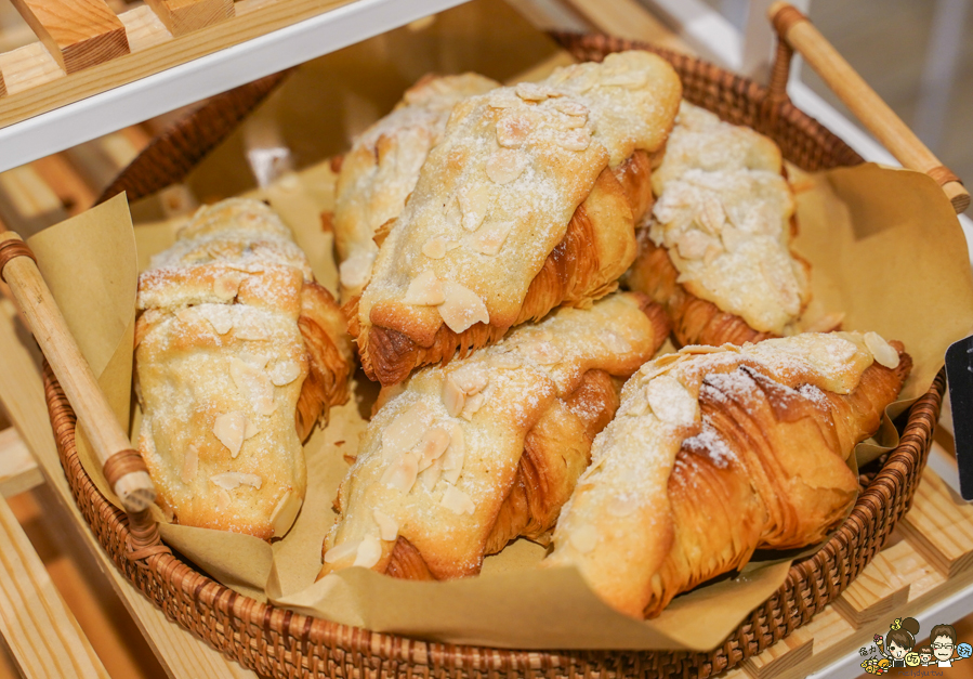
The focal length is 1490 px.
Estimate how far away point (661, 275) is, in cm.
66.9
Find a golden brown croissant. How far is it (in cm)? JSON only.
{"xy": [723, 462], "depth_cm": 53.3}
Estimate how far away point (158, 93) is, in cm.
55.8
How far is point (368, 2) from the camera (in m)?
0.577
